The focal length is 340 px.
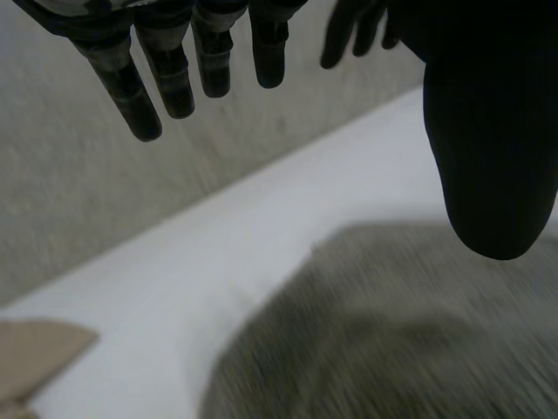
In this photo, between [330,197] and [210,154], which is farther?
[210,154]

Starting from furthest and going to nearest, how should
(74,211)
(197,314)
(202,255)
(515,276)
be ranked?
(74,211)
(202,255)
(197,314)
(515,276)

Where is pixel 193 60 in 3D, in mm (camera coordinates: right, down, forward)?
(-168, -294, 660)

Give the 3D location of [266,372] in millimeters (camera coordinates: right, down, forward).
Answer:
(-10, 113, 240)

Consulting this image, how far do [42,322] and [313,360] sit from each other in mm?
377

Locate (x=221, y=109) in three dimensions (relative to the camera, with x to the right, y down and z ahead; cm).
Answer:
(-12.0, -21.3, 70.8)

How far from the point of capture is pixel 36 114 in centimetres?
57.0

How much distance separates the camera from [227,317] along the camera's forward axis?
0.31m

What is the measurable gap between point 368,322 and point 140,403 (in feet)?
0.60

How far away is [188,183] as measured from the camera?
706 millimetres

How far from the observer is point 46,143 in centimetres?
58.4

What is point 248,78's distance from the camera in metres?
0.72

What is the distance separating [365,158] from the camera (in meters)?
0.55

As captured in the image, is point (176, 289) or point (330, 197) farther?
point (330, 197)

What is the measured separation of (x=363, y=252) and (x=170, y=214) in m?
0.49

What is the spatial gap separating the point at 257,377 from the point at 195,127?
1.831 feet

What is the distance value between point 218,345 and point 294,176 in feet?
1.26

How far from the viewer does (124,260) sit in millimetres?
570

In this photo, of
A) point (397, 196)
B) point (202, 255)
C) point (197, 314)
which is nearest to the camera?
point (197, 314)

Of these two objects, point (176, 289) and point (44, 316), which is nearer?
point (176, 289)

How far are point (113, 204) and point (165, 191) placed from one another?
98 millimetres

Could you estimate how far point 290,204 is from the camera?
0.50 meters

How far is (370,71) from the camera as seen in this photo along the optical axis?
33.62 inches
